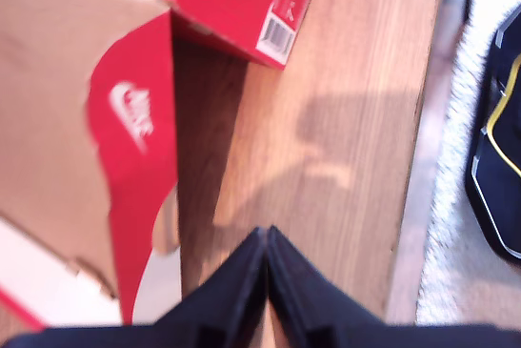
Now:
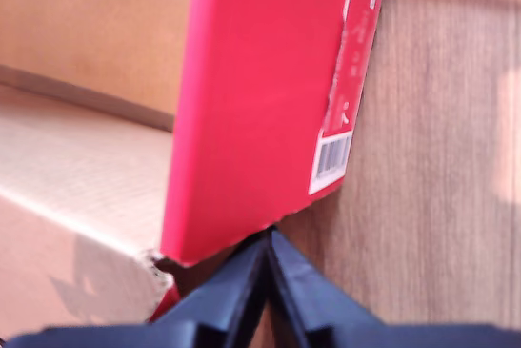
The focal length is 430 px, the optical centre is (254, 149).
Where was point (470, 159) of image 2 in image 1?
[348, 56]
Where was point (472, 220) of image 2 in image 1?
[342, 96]
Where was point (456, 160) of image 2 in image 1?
[339, 56]
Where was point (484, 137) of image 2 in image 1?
[358, 42]
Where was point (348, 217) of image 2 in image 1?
[264, 94]
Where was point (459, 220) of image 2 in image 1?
[334, 96]
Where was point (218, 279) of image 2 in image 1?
on the gripper
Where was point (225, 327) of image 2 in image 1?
on the gripper
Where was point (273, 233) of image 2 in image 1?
on the gripper
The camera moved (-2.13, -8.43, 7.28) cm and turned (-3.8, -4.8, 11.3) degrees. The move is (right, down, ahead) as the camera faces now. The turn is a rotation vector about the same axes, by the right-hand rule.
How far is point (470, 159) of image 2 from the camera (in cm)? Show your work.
Match in image 1: (348, 56)
Lens distortion: small
With the camera's turn undone = (348, 56) rotated by (3.8, 4.8, -11.3) degrees = (364, 3)
Parallax in y = 3 - 159 = -156 px
Pixels from centre = 3 - 149 = -146 px
Depth = (focal length * move down - pixels from centre * move ahead) / parallax = (430 * (-8.43) - (-146) * 7.28) / (-156) = (-3624.9 - (-1062.88)) / (-156) = -2562.02 / (-156) = 16.4 cm
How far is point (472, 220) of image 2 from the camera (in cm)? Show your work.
Match in image 1: (342, 96)
Lens distortion: small
With the camera's turn undone = (342, 96) rotated by (3.8, 4.8, -11.3) degrees = (366, 45)
Parallax in y = 45 - 220 = -175 px
Pixels from centre = 45 - 149 = -104 px
Depth = (focal length * move down - pixels from centre * move ahead) / parallax = (430 * (-8.43) - (-104) * 7.28) / (-175) = (-3624.9 - (-757.12)) / (-175) = -2867.78 / (-175) = 16.4 cm
